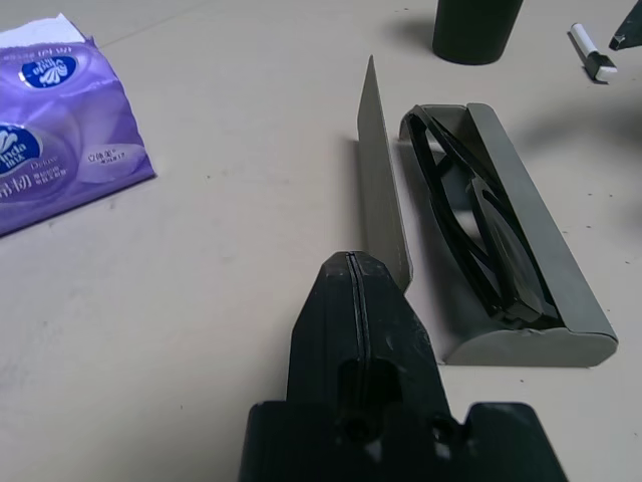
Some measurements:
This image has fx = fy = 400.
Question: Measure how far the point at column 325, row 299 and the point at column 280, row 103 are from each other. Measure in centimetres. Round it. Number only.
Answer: 23

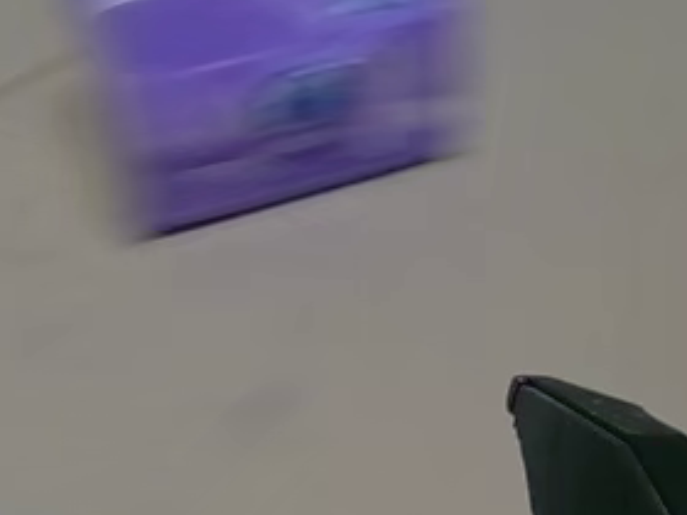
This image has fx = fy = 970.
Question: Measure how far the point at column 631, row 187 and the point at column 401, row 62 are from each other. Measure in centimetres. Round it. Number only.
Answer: 9

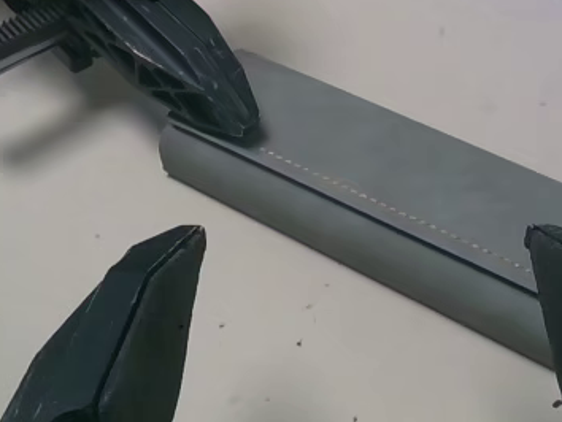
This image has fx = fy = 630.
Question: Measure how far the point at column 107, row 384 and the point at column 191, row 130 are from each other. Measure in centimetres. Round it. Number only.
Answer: 14

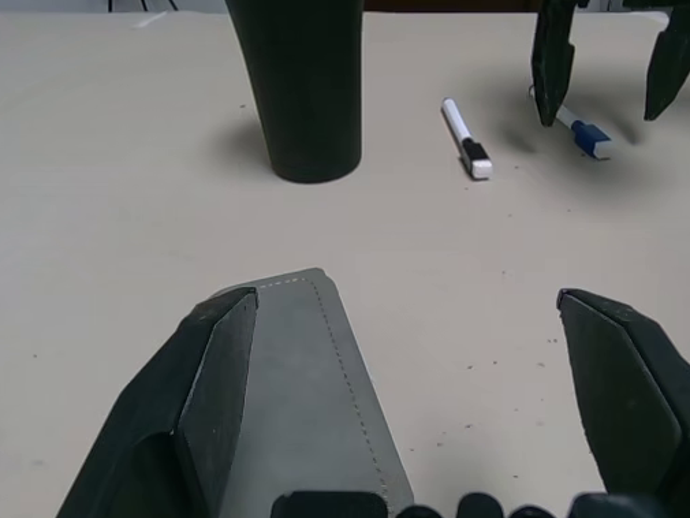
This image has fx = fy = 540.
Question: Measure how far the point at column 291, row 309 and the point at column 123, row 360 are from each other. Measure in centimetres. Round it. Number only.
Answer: 8

